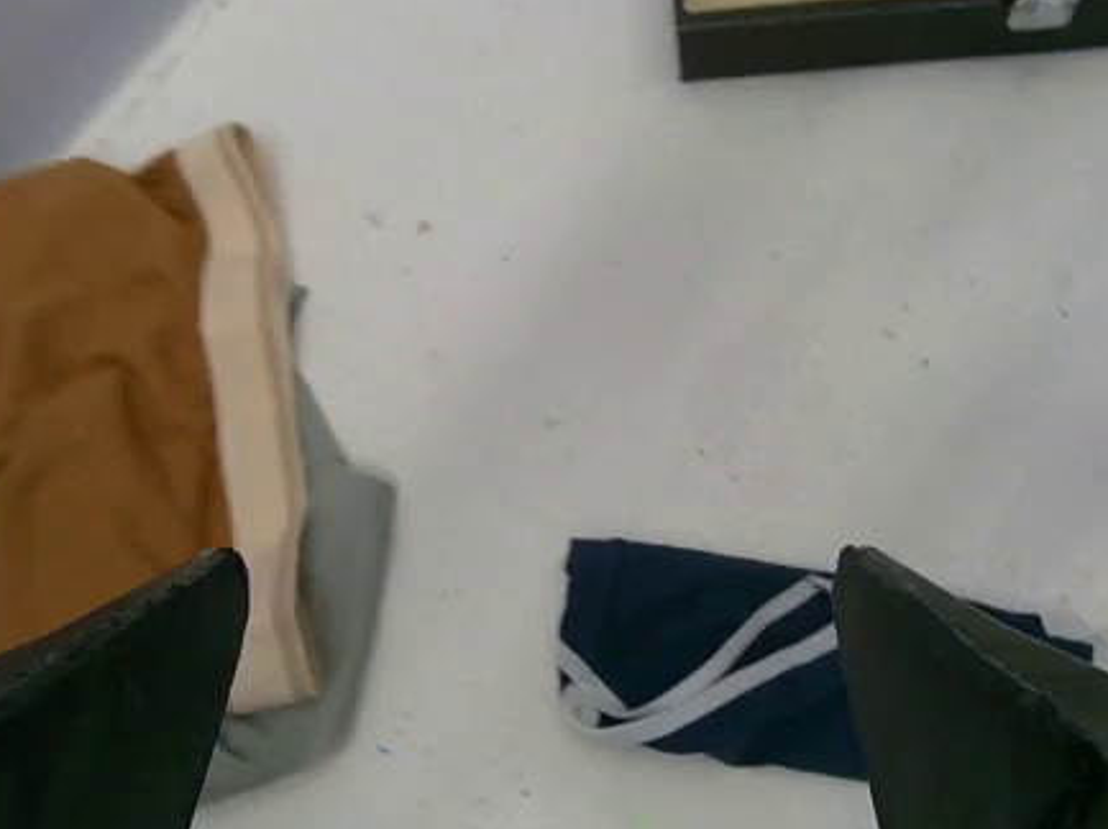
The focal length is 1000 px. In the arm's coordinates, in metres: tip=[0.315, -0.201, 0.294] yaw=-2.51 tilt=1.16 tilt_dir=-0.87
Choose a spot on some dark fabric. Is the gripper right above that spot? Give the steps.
Dark fabric: pixel (651, 612)
Where the gripper would land: (674, 659)
Gap right in the picture ≈ -0.010 m
Gap up in the picture ≈ 0.018 m
Picture right, in the arm's axes = (cos(yaw), sin(yaw)) = (cos(-2.51), sin(-2.51)) = (-0.807, -0.590)
Picture up, in the arm's axes = (-sin(yaw), cos(yaw)) = (0.590, -0.807)
Move = gap right × picture right + gap up × picture up = -0.010 × (-0.807, -0.590) + 0.018 × (0.590, -0.807) = (0.019, -0.009) m
Goal = tip + move = (0.315, -0.201) + (0.019, -0.009) = (0.334, -0.210) m
Distance to move = √(0.019² + (-0.009)²) = 0.021 m
Lined up (within 0.02 m)? 0.021 ≥ 0.02, so no
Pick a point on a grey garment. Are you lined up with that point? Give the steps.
Grey garment: pixel (269, 743)
Where the gripper would land: (674, 659)
Gap right in the picture ≈ -0.174 m
Gap up in the picture ≈ -0.033 m
Picture right, in the arm's axes = (cos(yaw), sin(yaw)) = (cos(-2.51), sin(-2.51)) = (-0.807, -0.590)
Picture up, in the arm's axes = (-sin(yaw), cos(yaw)) = (0.590, -0.807)
Move = gap right × picture right + gap up × picture up = -0.174 × (-0.807, -0.590) + (-0.033) × (0.590, -0.807) = (0.121, 0.129) m
Goal = tip + move = (0.315, -0.201) + (0.121, 0.129) = (0.436, -0.072) m
Distance to move = √(0.121² + 0.129²) = 0.177 m
Lined up (within 0.02 m)? 0.177 ≥ 0.02, so no
